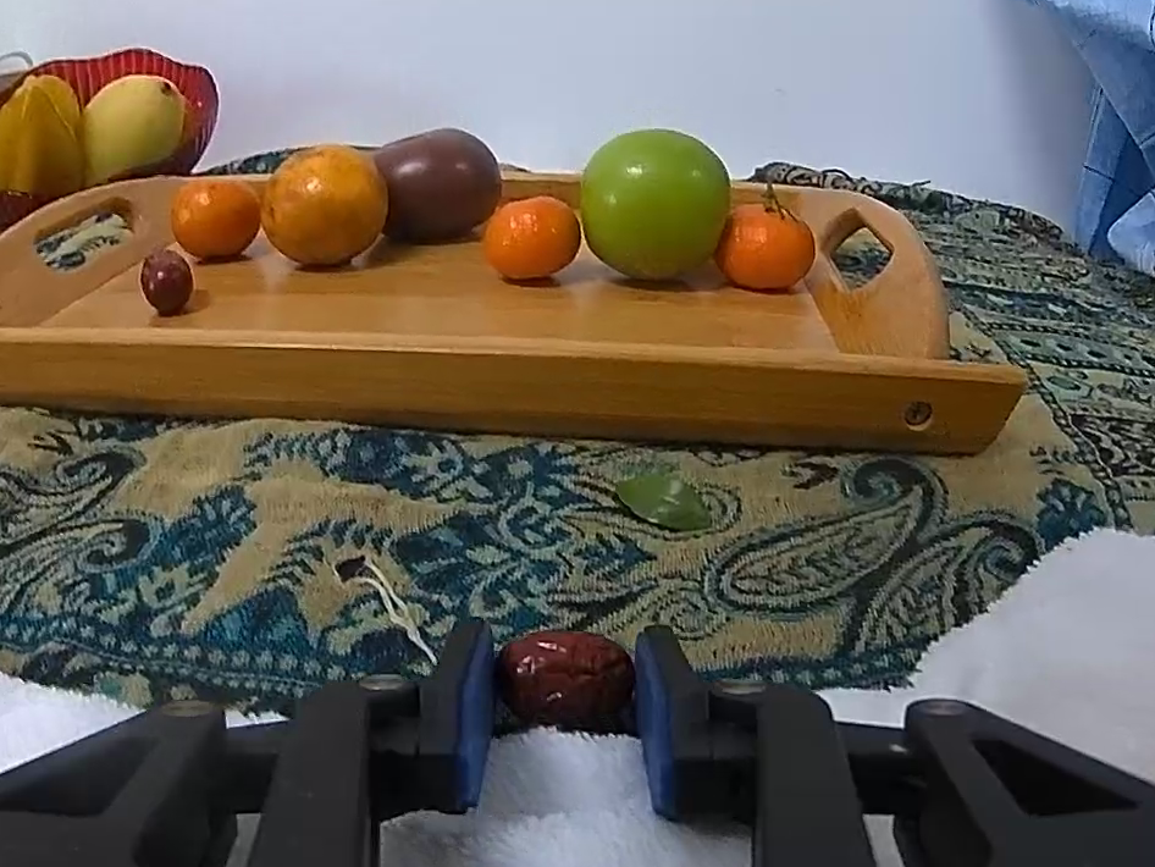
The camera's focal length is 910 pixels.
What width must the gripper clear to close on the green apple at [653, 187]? 0.055 m
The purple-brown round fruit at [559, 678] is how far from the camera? 0.124 m
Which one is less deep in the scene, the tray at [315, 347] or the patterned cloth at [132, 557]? The patterned cloth
